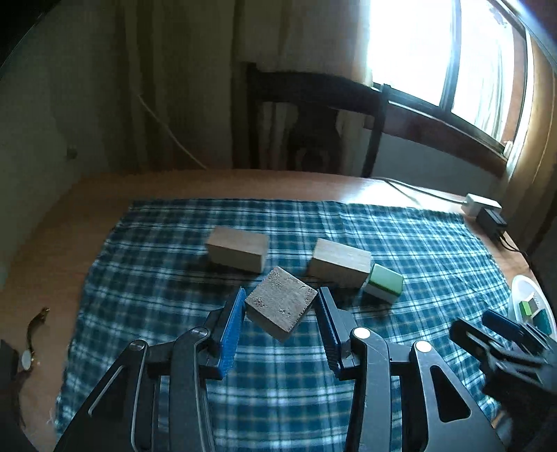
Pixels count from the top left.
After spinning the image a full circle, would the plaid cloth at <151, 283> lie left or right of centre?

Left.

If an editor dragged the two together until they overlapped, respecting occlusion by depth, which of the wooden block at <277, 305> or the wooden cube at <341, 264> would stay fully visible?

The wooden block.

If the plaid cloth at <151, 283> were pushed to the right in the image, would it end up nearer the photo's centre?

Yes.

